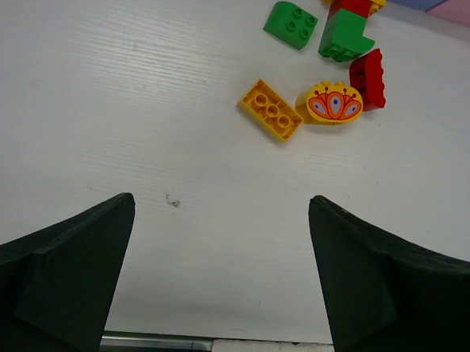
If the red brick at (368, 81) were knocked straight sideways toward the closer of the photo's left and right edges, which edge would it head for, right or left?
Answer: right
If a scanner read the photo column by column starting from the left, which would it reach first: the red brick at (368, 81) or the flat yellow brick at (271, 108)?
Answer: the flat yellow brick
